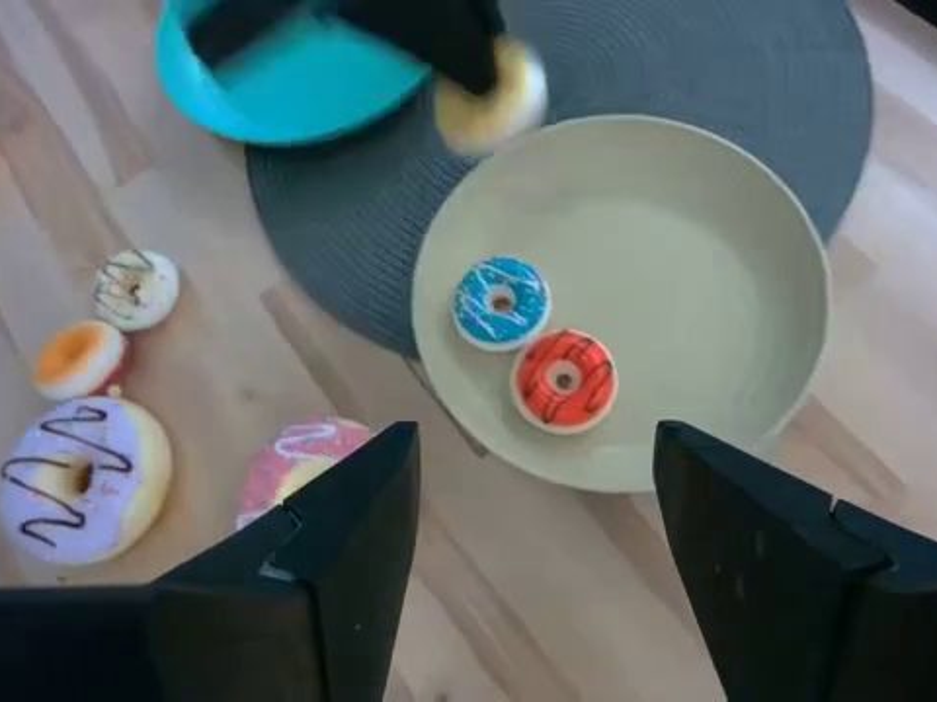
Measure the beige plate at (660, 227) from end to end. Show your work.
Real size ≈ 19.8 cm
Endpoints: (414, 304), (826, 304)
Apparent size = 826 − 414 = 412 px
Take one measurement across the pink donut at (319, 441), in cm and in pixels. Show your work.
Real size ≈ 5.9 cm
Endpoints: (242, 493), (347, 420)
Apparent size = √((347 − 242)² + (493 − 420)²) = 128 px
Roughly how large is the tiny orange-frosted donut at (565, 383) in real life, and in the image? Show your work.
Real size ≈ 4.9 cm
Endpoints: (512, 382), (617, 382)
Apparent size = 617 − 512 = 105 px
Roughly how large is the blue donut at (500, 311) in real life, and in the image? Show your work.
Real size ≈ 4.8 cm
Endpoints: (453, 304), (549, 304)
Apparent size = 549 − 453 = 96 px
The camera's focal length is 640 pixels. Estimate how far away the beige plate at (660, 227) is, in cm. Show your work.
Distance = focal length × real size ÷ apparent size = 640 × 19.8 ÷ 412 = 30.8 cm
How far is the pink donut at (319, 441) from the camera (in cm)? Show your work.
Distance = focal length × real size ÷ apparent size = 640 × 5.9 ÷ 128 = 29.5 cm
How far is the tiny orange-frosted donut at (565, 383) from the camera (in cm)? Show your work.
Distance = focal length × real size ÷ apparent size = 640 × 4.9 ÷ 105 = 29.9 cm
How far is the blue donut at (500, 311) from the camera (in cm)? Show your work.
Distance = focal length × real size ÷ apparent size = 640 × 4.8 ÷ 96 = 32.0 cm
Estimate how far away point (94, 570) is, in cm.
31.9
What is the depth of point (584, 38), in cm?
39.1
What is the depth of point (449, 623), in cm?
28.9
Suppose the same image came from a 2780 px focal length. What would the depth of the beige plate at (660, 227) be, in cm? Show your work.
Distance = focal length × real size ÷ apparent size = 2780 × 19.8 ÷ 412 = 133.6 cm
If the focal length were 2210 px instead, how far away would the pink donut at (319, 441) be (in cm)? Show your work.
Distance = focal length × real size ÷ apparent size = 2210 × 5.9 ÷ 128 = 101.9 cm
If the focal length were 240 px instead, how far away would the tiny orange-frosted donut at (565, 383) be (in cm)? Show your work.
Distance = focal length × real size ÷ apparent size = 240 × 4.9 ÷ 105 = 11.2 cm
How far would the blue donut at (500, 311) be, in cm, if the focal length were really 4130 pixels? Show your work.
Distance = focal length × real size ÷ apparent size = 4130 × 4.8 ÷ 96 = 206.5 cm
